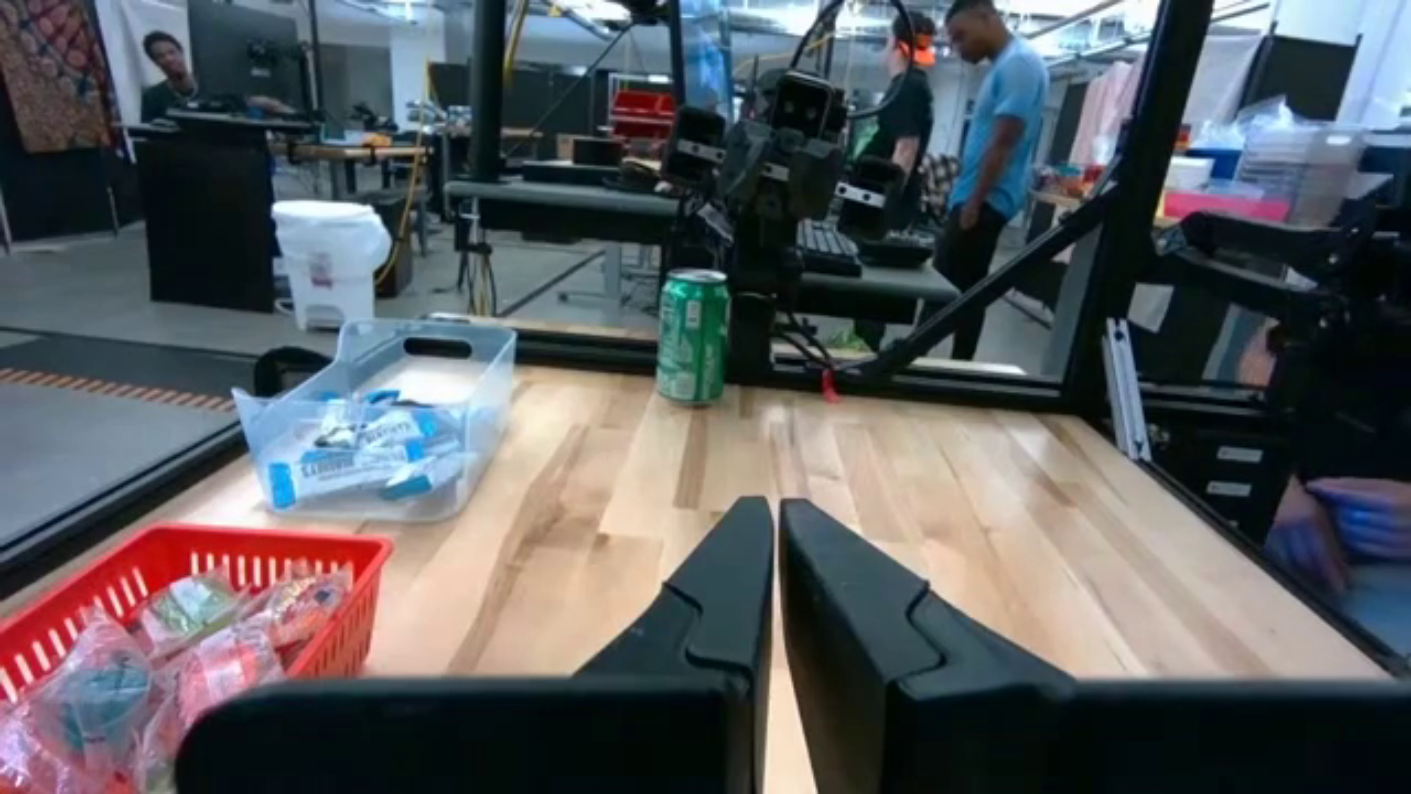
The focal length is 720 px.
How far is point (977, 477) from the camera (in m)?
0.54
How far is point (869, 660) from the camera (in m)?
0.06
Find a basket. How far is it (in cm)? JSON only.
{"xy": [168, 552], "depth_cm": 31.5}
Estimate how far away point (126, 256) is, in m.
3.87
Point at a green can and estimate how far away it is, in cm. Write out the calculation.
Pixel: (693, 340)
Edges: (690, 404), (696, 270)
Size in the image = sqrt((696 - 690)**2 + (404 - 270)**2) = 134 px
True size ~ 11.8 cm
Distance from the camera = focal length * true size / size in the image = 720 * 11.8 / 134 = 63.4 cm
